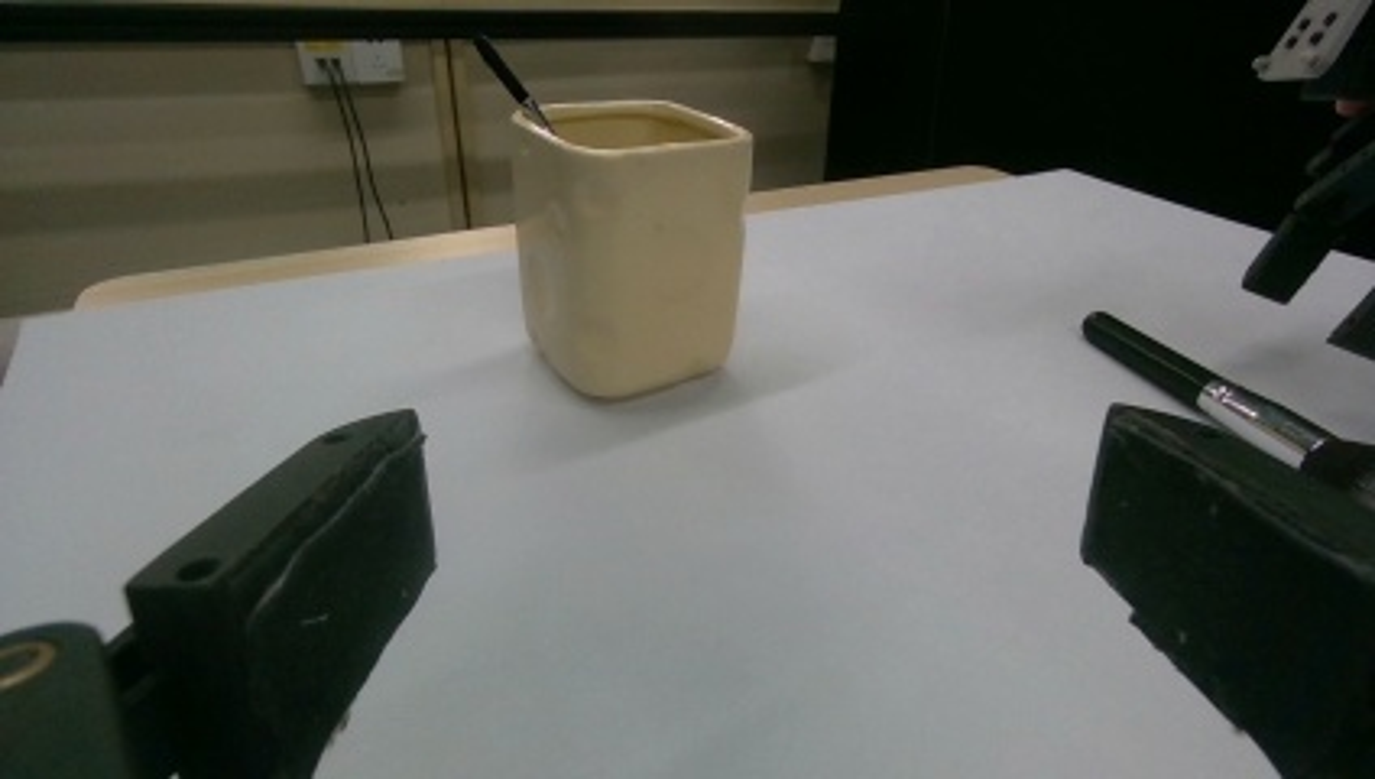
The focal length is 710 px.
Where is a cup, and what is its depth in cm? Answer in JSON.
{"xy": [633, 245], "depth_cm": 26.4}
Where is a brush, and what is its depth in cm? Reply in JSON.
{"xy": [1207, 391], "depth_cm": 31.8}
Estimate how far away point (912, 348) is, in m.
0.364
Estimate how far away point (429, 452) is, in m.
0.273
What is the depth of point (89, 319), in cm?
34.5
